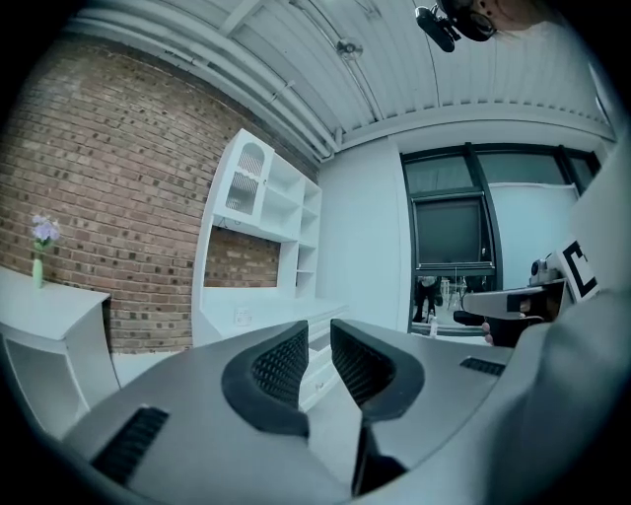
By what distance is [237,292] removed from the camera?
3.238 ft

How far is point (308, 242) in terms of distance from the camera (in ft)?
4.35

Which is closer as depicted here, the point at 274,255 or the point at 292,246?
the point at 292,246

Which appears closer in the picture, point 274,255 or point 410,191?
point 274,255

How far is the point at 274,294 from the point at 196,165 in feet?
3.84

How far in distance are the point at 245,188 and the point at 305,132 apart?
3.596 ft

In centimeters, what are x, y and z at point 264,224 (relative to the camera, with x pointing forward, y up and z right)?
(120.2, 22.7, -44.0)

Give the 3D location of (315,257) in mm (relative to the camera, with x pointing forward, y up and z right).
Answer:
(1425, -64, -20)

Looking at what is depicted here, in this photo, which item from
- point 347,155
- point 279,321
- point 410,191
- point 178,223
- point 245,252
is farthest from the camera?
point 347,155

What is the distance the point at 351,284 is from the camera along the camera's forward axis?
4.797 feet

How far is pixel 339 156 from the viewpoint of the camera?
1.85m

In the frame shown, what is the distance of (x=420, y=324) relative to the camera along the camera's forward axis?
123.0 cm

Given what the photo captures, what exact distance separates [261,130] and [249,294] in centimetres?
153.9

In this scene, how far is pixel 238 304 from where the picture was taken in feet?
2.73

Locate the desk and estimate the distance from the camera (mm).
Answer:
(259,318), 643 mm

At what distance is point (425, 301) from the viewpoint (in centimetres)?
128.3

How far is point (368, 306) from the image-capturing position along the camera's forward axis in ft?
4.39

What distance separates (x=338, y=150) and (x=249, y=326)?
1973 millimetres
